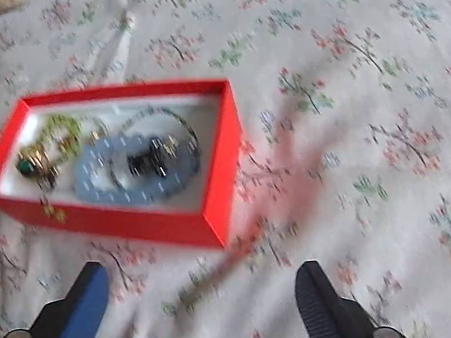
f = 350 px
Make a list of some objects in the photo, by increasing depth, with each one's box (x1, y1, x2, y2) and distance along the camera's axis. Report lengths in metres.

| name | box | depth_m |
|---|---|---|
| black hair clip | [127, 137, 176, 178] | 0.210 |
| light blue beaded bracelet | [75, 134, 199, 206] | 0.215 |

